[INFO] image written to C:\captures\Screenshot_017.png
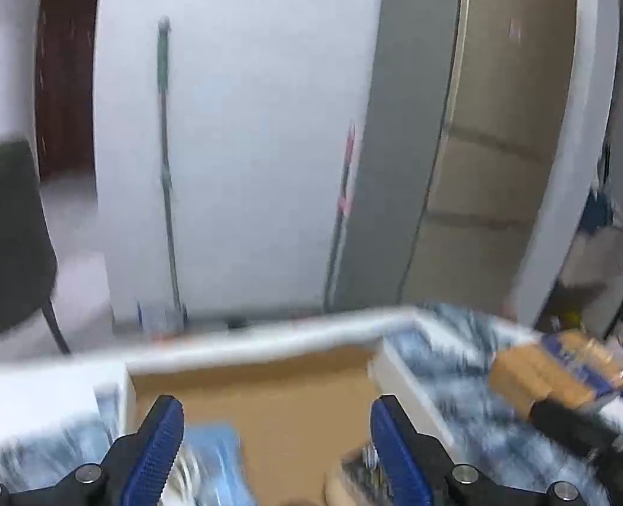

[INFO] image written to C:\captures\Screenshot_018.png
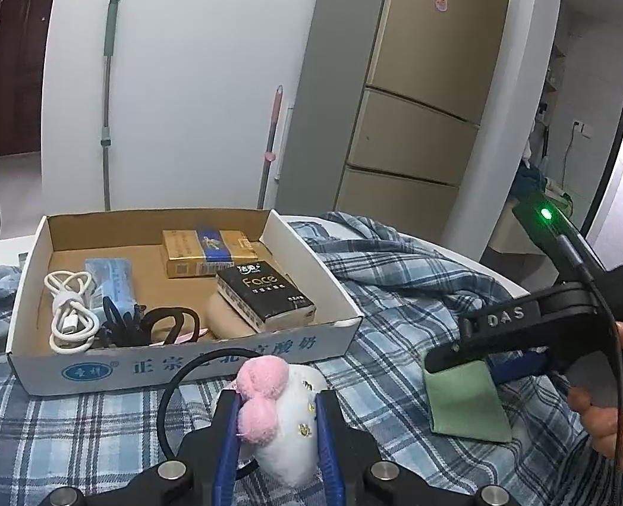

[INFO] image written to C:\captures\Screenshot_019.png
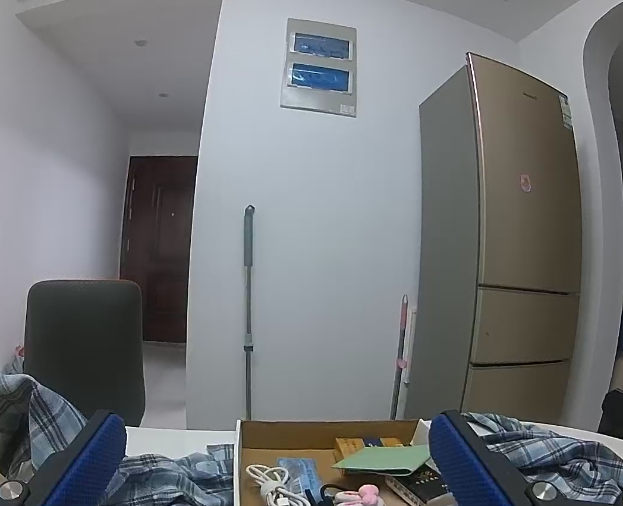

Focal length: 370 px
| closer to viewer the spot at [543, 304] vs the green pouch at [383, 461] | green pouch at [383, 461] |
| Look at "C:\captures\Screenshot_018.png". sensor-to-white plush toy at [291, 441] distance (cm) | 10 |
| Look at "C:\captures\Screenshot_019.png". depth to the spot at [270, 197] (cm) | 145 |
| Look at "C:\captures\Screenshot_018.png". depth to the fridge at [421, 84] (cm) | 101 |
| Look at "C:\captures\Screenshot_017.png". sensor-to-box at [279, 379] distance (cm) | 32 |
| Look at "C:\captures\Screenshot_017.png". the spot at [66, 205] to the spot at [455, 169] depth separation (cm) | 168 |
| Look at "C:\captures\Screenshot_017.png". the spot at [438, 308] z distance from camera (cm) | 49 |
